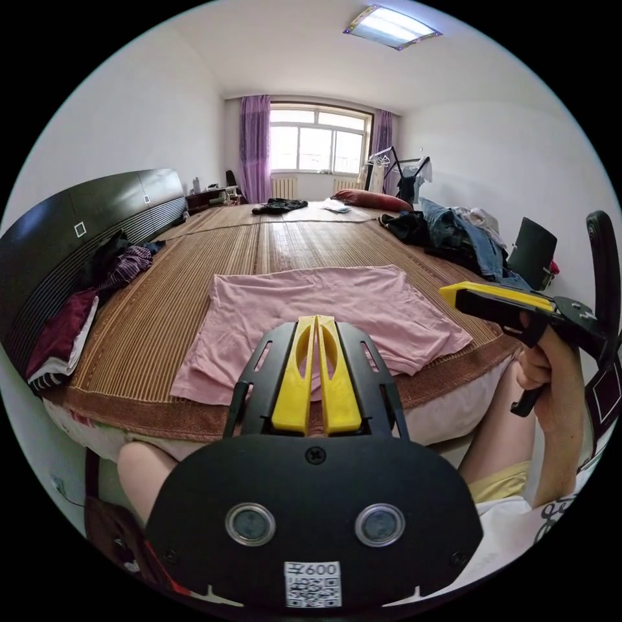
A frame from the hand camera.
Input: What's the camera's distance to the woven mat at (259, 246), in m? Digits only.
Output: 1.3
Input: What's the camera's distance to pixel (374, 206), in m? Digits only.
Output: 2.6
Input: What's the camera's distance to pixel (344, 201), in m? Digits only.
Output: 2.7
